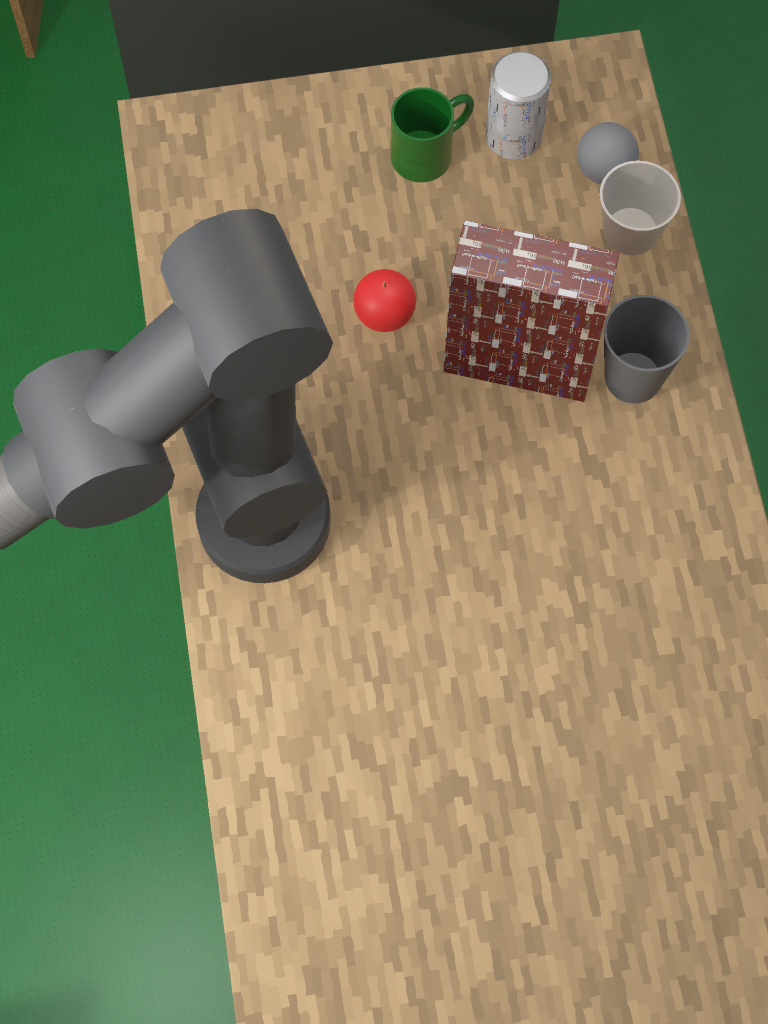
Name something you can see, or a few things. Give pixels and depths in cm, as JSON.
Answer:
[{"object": "mug", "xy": [425, 132], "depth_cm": 207.7}, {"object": "ball", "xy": [605, 149], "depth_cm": 199.7}]

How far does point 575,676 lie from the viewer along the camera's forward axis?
6.038 ft

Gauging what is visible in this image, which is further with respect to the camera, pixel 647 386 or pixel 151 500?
pixel 647 386

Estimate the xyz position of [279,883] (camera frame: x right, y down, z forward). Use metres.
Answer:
(-0.103, 0.365, 1.761)

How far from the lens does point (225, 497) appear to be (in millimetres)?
1699

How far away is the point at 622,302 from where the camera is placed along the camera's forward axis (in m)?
1.880

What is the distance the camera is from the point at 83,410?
1.499m

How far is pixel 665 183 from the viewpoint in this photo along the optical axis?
198.4 cm

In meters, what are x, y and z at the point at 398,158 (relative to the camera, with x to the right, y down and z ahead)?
(0.016, -0.400, 2.032)

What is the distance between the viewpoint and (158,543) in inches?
103.30

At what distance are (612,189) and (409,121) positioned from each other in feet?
0.815

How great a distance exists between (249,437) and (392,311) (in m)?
0.387

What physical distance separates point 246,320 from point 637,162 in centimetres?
73.3

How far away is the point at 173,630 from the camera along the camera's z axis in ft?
8.447

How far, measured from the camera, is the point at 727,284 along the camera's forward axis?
278.5cm

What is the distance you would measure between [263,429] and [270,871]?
0.460 metres

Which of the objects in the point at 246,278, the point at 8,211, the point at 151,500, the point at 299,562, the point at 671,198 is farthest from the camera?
the point at 8,211

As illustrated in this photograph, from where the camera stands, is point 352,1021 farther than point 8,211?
No
